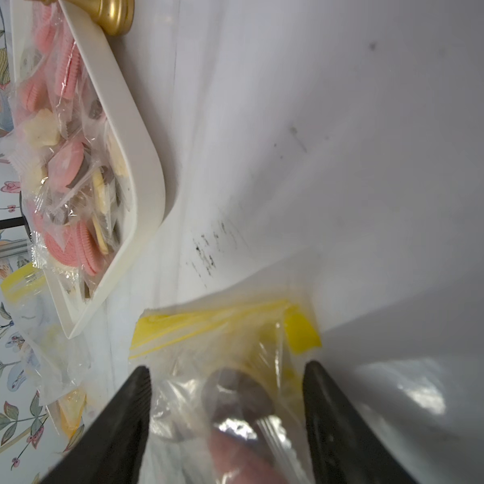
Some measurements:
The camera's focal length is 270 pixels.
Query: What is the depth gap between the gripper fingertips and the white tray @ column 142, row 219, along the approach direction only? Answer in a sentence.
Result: The remaining forward travel before the fingers are even with the white tray is 0.052 m.
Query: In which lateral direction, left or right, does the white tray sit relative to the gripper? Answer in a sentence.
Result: With the gripper as reference, the white tray sits to the left.
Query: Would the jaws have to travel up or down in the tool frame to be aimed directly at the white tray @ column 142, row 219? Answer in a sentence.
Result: For pointing at the white tray @ column 142, row 219, the required vertical shift in the gripper frame is up.
